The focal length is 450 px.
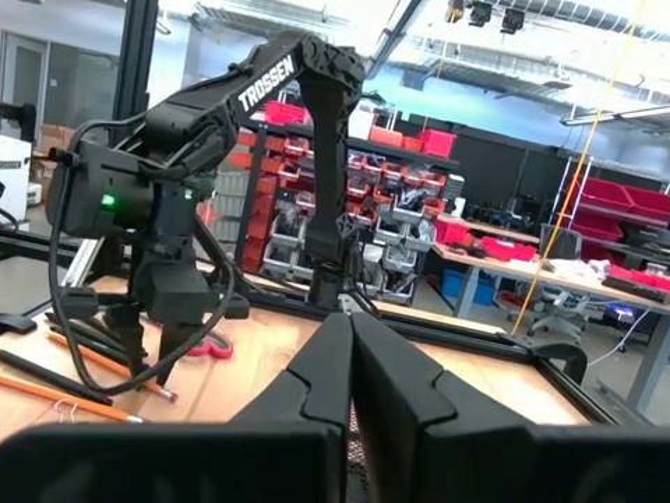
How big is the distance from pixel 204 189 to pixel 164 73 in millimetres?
4211

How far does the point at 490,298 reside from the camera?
360.1 centimetres

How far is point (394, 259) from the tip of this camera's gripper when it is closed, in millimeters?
2083

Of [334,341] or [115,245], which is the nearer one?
[334,341]

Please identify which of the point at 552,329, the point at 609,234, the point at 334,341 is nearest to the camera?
the point at 334,341

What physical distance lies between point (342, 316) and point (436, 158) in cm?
208.4

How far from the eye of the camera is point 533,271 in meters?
2.172

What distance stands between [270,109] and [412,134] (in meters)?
0.747

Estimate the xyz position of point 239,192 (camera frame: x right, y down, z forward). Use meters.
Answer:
(-0.516, -0.317, 2.392)

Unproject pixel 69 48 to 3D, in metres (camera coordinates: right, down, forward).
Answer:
(-2.299, -1.755, 3.723)

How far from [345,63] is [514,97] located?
13.922 feet

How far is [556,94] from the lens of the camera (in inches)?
166.26

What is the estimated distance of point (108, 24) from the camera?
375.1 cm

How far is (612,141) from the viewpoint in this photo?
4469mm

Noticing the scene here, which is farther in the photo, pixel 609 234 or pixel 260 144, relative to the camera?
pixel 609 234

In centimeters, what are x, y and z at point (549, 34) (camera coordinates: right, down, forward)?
(178.4, -181.9, 389.6)

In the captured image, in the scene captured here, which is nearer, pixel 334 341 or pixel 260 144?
pixel 334 341

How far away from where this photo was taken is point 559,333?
3507 mm

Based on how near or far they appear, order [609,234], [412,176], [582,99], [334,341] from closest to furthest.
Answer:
[334,341] < [412,176] < [609,234] < [582,99]

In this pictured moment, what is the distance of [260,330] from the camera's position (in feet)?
2.073

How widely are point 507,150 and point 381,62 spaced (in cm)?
139.0

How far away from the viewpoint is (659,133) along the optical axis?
4420 millimetres

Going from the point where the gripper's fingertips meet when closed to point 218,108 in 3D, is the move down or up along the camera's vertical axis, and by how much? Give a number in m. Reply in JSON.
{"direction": "up", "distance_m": 0.151}

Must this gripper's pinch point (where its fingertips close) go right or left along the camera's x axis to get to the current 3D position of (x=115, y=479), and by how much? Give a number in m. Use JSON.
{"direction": "left", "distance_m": 0.020}

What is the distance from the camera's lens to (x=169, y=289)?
0.362m

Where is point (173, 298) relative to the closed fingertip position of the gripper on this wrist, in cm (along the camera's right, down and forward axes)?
(-13.5, 2.0, 25.3)

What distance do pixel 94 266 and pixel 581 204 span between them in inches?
159.36
